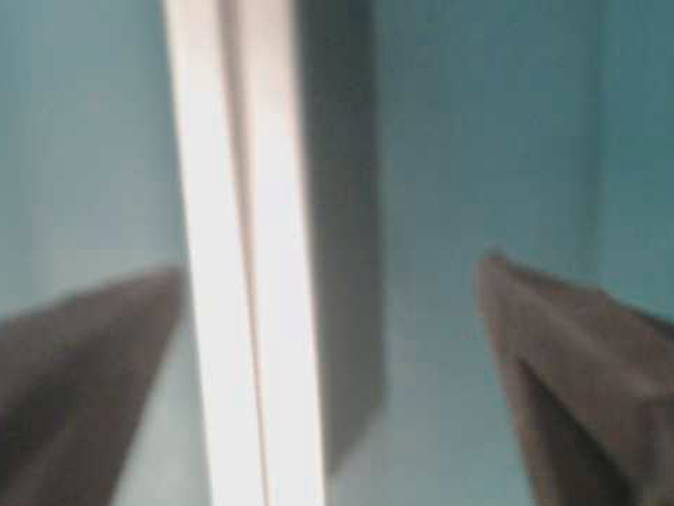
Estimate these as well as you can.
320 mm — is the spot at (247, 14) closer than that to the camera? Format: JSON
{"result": true}
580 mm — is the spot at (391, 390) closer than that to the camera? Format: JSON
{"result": true}
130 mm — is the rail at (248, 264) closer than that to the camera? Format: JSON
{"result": false}
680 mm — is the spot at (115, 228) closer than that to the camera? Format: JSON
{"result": true}
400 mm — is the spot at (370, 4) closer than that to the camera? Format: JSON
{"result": true}
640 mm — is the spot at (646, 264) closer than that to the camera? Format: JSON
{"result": true}
